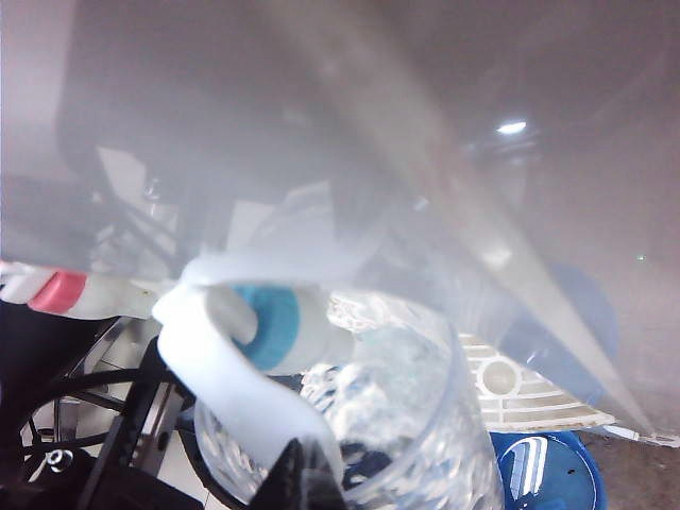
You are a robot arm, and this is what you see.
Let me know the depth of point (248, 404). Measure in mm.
I'd say 100 millimeters.

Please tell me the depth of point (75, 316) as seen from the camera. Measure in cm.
18.6 centimeters.

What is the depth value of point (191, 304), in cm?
Around 10.3 centimeters.

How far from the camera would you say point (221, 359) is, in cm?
Roughly 10.1 centimeters from the viewpoint.

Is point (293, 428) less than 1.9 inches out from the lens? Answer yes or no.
no

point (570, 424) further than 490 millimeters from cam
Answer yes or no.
no

